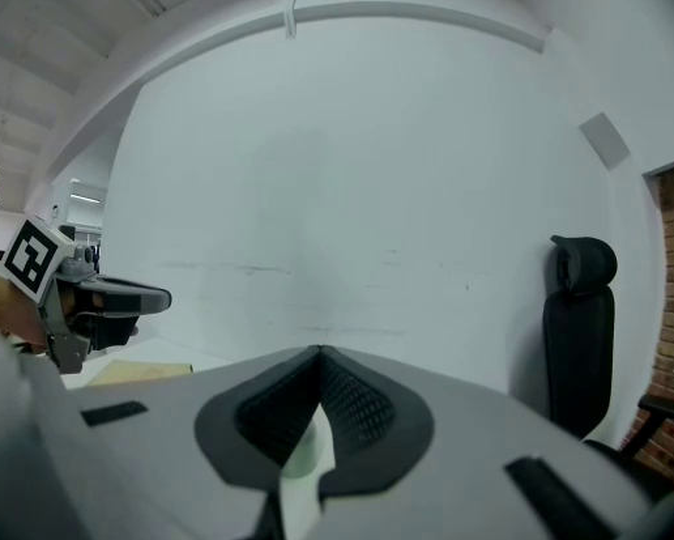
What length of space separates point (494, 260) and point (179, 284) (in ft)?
3.189

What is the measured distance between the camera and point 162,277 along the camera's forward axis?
22.35 inches

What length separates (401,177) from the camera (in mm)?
484

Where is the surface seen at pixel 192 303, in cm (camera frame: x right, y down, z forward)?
(-47.1, 12.2, 55.5)

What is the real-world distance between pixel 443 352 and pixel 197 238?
31.61 inches

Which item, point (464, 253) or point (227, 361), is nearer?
point (464, 253)

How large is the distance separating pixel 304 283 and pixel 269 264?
4.40 inches

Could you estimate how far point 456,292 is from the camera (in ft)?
1.584

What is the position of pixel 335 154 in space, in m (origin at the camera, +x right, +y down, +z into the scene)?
(-0.002, -0.320, 0.497)

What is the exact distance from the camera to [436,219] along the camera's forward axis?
48.1 cm

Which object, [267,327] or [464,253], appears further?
[267,327]

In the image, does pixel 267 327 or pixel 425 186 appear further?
pixel 267 327

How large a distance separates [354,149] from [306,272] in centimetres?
36.7

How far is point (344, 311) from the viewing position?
0.509 m

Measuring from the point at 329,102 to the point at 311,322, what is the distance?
0.660m

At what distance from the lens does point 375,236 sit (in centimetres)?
49.6

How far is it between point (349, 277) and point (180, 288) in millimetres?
564

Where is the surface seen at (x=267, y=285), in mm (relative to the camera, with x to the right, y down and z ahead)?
(-192, 46, 526)

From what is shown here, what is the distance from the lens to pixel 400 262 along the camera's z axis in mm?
493

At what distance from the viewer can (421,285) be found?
1.609 feet

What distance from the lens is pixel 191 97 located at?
53.6 centimetres
